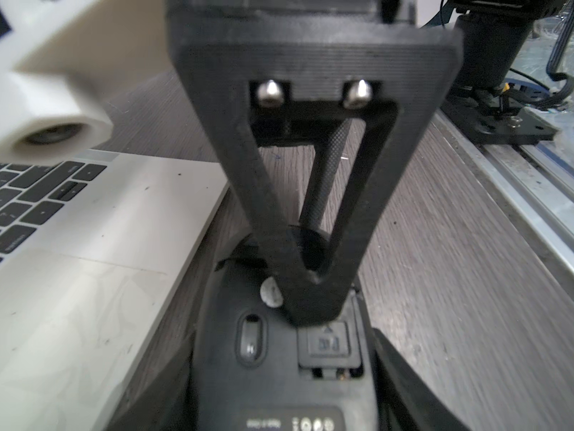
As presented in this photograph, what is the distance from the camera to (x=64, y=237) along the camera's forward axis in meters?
0.135

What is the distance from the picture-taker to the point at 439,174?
190mm

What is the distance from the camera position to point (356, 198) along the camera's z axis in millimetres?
64

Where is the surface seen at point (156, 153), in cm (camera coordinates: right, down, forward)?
(-11.2, -5.0, 20.0)

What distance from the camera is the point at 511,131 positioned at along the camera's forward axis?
0.703 feet

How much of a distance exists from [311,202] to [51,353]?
124 mm

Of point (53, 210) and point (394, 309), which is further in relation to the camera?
point (53, 210)

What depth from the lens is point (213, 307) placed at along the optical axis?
79mm

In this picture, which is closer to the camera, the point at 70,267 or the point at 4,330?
the point at 4,330

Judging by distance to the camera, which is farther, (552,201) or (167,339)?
(552,201)

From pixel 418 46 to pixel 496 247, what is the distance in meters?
0.141

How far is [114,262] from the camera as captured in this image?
0.126 meters

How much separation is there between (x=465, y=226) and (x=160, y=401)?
0.578 ft

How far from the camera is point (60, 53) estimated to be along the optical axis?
0.189 ft

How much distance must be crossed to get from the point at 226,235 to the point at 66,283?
0.264 feet

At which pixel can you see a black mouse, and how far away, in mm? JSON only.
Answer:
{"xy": [266, 392], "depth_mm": 66}

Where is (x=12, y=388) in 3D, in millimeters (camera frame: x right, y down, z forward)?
(-103, 60, 89)

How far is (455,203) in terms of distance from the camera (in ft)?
0.553
